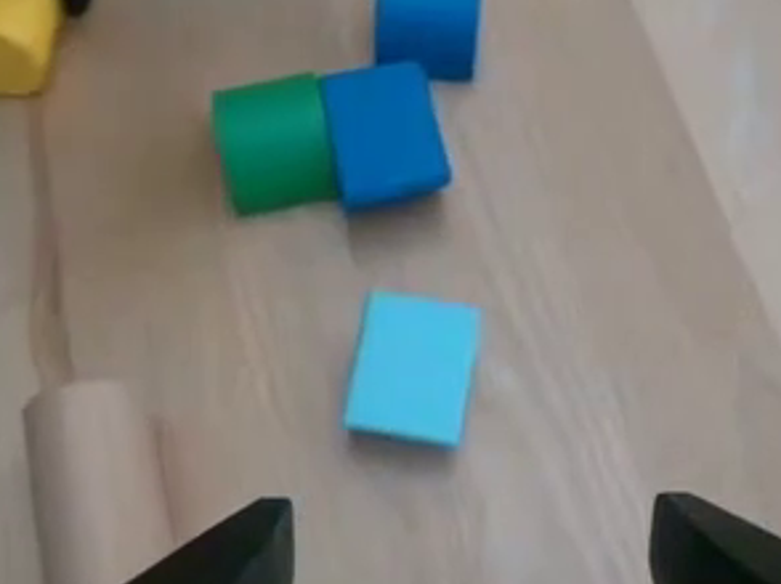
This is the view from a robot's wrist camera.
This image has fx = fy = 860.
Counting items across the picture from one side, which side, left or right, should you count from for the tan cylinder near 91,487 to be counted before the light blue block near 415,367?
left

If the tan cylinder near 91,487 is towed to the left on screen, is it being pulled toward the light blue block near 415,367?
no

